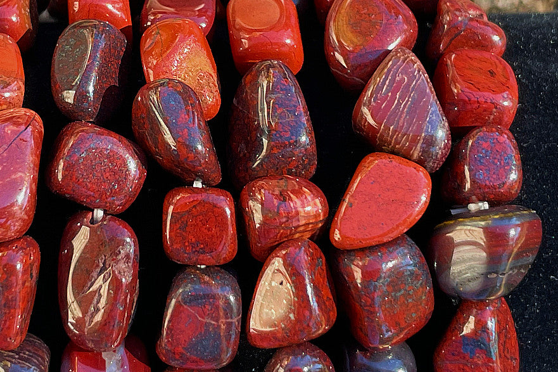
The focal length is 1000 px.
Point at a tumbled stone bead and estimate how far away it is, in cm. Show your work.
Pixel: (97, 280)
Edges: (91, 213), (97, 350)
Span in pixels = sqrt((97 - 91)**2 + (350 - 213)**2) = 137 px
Physical span ~ 1.6 cm
Depth = focal length * physical span / span in pixels = 1000 * 1.6 / 137 = 11.7 cm
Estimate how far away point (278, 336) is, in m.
0.119
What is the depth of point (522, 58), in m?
0.137
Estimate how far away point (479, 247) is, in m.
0.119
